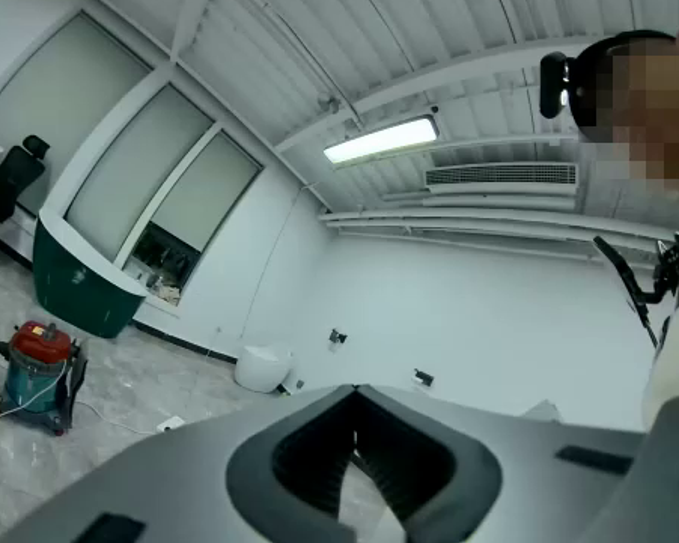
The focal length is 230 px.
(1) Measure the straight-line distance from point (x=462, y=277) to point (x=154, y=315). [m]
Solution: About 3.413m apart.
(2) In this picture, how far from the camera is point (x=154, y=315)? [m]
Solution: Its depth is about 2.215m.
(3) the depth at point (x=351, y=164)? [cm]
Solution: It's 257.8cm away.
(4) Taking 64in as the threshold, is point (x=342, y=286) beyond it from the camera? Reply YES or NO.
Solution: YES
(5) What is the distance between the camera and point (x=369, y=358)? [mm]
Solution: It's 2297mm away.
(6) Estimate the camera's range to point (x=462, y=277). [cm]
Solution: That's 214.0cm.
